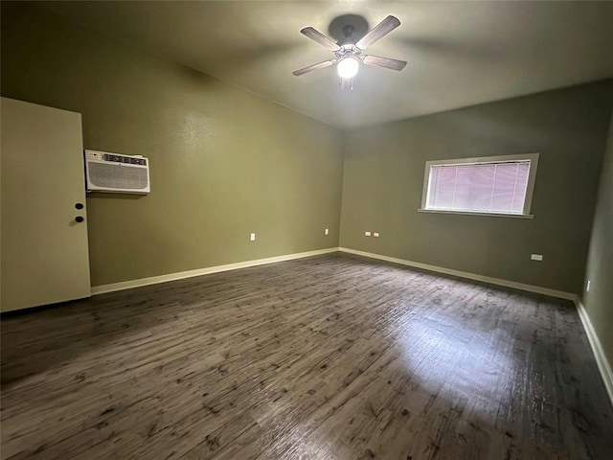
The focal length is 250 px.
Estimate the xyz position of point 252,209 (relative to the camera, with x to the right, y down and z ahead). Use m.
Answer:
(-0.95, -0.36, 4.34)

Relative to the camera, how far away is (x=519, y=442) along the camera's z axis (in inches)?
50.8

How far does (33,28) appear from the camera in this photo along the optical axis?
2375 millimetres

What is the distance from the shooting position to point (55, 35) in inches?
98.0

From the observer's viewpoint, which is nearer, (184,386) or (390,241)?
(184,386)

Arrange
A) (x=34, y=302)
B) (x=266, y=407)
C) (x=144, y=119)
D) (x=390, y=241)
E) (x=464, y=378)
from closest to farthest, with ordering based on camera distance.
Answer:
(x=266, y=407) < (x=464, y=378) < (x=34, y=302) < (x=144, y=119) < (x=390, y=241)

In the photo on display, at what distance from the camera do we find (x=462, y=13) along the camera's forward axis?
214 cm

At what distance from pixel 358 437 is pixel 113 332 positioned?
7.04ft

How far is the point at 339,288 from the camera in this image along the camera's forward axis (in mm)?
3457

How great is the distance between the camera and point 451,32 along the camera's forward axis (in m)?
2.37

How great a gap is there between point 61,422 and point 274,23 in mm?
3330

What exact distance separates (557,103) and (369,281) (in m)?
3.59

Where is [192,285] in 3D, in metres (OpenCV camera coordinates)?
(-1.55, 0.75, 3.36)

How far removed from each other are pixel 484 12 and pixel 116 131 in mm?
3899

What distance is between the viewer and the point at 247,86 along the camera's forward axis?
152 inches

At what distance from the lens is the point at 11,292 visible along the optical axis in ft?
7.68

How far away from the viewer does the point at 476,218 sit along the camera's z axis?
4.18m

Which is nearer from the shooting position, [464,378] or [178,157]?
[464,378]

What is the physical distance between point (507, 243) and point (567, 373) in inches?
98.8

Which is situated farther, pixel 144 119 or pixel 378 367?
pixel 144 119

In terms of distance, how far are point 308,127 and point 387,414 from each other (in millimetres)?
4852

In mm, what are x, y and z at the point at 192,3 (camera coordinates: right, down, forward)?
(-1009, -2014, 2199)

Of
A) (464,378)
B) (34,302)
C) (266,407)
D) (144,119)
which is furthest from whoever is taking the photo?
(144,119)
